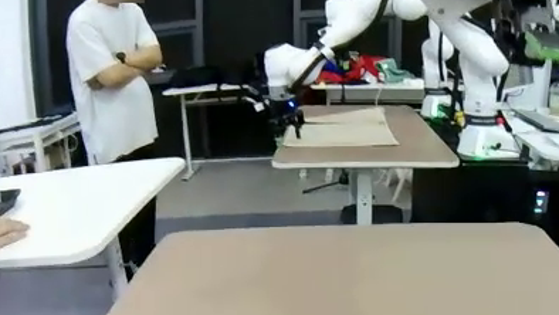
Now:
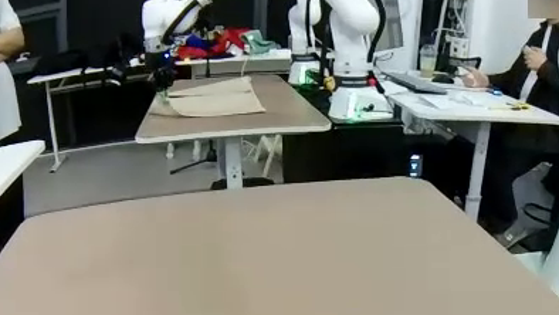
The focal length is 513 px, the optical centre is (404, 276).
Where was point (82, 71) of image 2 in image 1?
[218, 87]
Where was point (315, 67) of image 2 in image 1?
[447, 101]
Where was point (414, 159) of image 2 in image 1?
[540, 196]
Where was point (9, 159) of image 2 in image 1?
[149, 174]
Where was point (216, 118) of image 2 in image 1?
[348, 148]
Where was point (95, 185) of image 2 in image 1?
[227, 197]
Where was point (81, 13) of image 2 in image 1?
[217, 31]
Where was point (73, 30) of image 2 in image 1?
[209, 46]
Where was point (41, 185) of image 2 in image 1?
[173, 192]
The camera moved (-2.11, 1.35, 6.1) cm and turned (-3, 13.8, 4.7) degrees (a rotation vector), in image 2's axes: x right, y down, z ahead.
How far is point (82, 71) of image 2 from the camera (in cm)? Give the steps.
Same point in image 1: (218, 87)
Lens distortion: too large to triangulate
Estimated depth ~ 307.1 cm
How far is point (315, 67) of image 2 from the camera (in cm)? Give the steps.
Same point in image 1: (447, 101)
Lens distortion: too large to triangulate
Estimated depth ~ 214.4 cm
